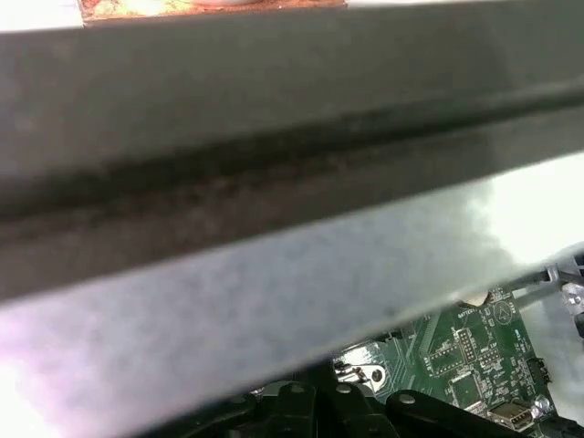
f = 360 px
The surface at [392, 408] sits 9.9 centimetres from the camera.
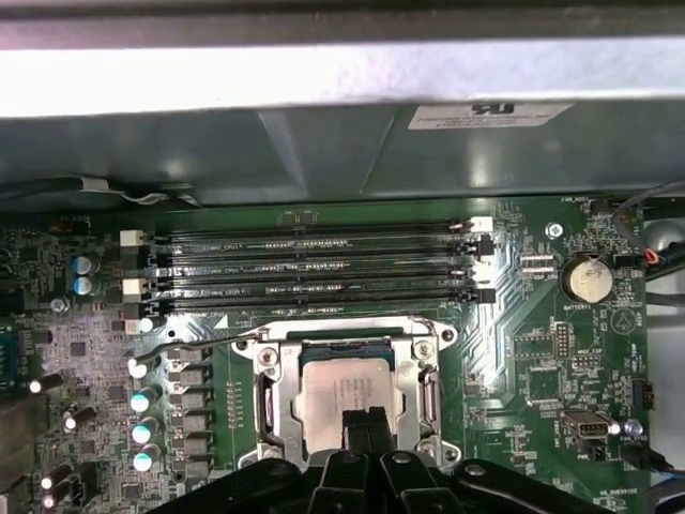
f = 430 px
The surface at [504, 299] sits 19.7 centimetres from the camera.
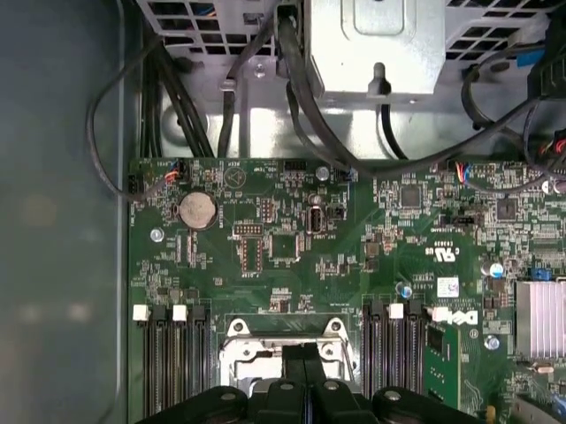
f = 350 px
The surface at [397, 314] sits 18.5 centimetres from the camera.
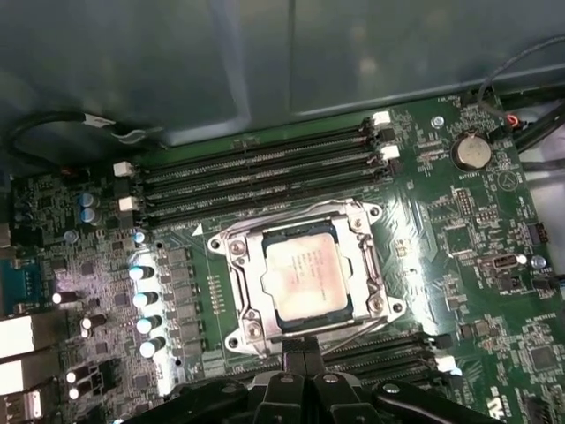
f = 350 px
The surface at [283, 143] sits 20.9 centimetres from the camera.
